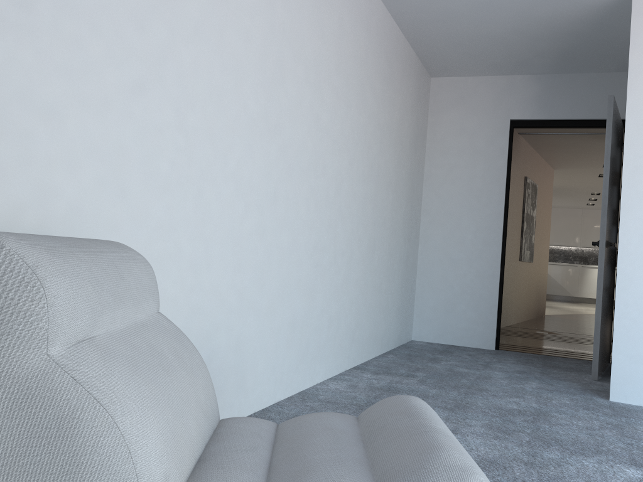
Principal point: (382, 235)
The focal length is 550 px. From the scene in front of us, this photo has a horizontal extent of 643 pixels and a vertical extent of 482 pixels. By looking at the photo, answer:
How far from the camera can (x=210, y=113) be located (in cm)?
205

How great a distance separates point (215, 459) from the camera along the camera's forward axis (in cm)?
103

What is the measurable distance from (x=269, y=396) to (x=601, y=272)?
2.49m

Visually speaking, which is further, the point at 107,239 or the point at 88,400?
the point at 107,239

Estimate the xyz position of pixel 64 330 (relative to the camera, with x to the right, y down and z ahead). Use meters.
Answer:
(-0.47, 0.14, 0.82)

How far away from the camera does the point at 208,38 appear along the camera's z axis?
2.01m

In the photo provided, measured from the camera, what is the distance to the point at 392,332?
452cm

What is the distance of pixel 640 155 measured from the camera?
10.8 ft

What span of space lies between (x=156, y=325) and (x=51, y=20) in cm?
85

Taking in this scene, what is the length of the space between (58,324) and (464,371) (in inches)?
130

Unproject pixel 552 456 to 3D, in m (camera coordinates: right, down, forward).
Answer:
(0.68, 0.88, 2.20)

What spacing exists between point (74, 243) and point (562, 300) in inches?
577

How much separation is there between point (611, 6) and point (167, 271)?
3269mm

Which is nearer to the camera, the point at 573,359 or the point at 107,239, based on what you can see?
the point at 107,239

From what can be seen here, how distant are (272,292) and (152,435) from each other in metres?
1.73

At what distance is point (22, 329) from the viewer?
2.58ft

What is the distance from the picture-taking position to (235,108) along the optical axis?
2196mm

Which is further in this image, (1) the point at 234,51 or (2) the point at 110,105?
(1) the point at 234,51

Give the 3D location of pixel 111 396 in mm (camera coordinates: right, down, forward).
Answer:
(-404, 240, 824)

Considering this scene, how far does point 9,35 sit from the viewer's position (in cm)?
130

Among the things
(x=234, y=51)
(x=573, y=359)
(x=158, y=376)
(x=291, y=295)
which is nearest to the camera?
(x=158, y=376)

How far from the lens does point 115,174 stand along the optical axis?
5.34ft

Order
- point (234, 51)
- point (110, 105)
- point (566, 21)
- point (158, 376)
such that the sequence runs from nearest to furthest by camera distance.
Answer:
point (158, 376) < point (110, 105) < point (234, 51) < point (566, 21)
